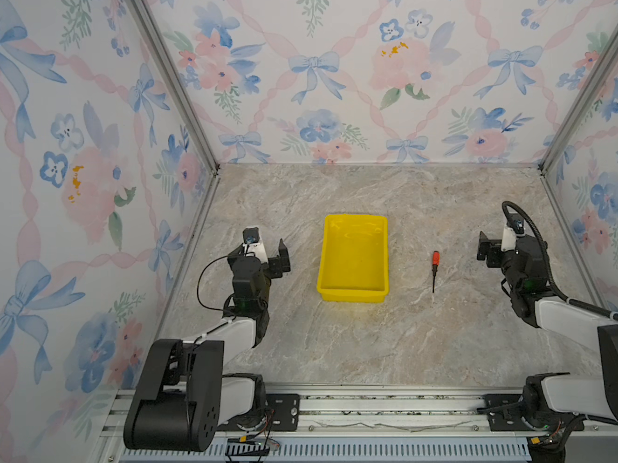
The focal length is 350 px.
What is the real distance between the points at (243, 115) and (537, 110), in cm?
92.3
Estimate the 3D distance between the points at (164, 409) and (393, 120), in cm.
93.0
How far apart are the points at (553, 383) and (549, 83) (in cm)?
80.1
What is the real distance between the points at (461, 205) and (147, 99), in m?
0.943
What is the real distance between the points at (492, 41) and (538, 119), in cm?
33.0
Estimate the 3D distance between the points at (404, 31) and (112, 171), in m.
0.770
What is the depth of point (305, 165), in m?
1.228
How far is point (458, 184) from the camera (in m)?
1.172
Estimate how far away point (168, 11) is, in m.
0.859
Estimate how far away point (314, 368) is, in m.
0.818
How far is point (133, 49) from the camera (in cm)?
84.5
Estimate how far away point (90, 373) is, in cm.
70.3
